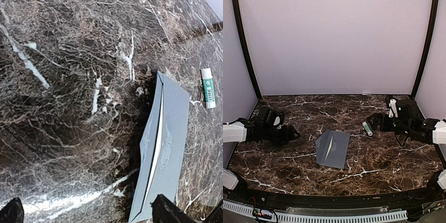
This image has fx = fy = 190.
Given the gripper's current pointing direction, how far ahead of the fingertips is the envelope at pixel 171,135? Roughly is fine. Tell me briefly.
About 160 mm.
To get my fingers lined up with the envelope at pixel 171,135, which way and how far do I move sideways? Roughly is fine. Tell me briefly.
128 mm to the right, more or less.
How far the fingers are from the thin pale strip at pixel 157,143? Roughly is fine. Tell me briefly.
I'd put it at 181 mm.
